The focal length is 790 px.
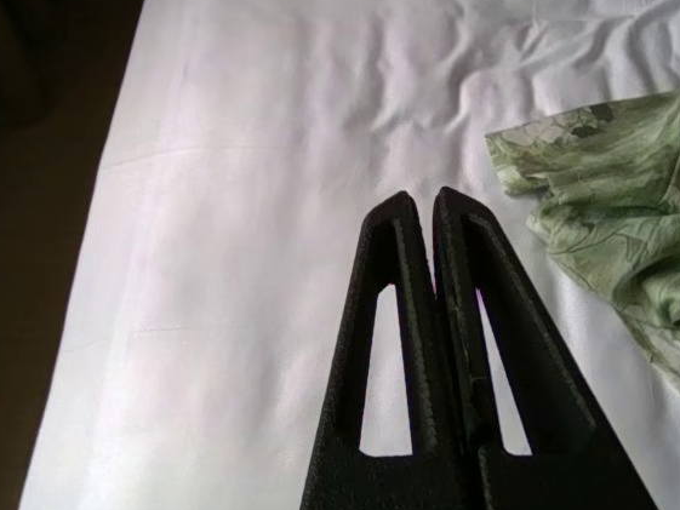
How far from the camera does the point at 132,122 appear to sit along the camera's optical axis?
0.653 meters

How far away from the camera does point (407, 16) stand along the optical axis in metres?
0.701

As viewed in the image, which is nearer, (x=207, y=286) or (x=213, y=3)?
(x=207, y=286)

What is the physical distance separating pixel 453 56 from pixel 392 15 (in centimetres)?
7.3

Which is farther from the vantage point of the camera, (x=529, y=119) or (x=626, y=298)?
(x=529, y=119)

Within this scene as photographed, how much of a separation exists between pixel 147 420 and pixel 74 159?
1.207 meters

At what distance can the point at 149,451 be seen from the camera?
501 mm

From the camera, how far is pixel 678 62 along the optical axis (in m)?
0.656

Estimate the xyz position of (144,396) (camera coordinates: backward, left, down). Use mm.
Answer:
(-520, 128, 94)

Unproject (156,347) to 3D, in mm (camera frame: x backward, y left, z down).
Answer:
(-538, 124, 63)

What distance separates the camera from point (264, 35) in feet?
2.284

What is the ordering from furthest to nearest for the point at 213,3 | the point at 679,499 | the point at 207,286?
the point at 213,3 → the point at 207,286 → the point at 679,499

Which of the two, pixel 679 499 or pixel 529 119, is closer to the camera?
pixel 679 499

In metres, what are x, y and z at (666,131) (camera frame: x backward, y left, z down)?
(-0.556, -0.236, -0.089)

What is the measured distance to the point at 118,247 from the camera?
1.918 feet

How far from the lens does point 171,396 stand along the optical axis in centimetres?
51.8

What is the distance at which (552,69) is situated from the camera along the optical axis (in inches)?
25.97

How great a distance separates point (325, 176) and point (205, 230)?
0.332ft

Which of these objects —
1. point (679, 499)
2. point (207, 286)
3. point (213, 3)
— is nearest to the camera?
point (679, 499)

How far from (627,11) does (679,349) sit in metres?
0.334

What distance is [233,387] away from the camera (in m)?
0.518

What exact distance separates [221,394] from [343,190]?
182 mm

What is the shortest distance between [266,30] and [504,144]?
0.246 m
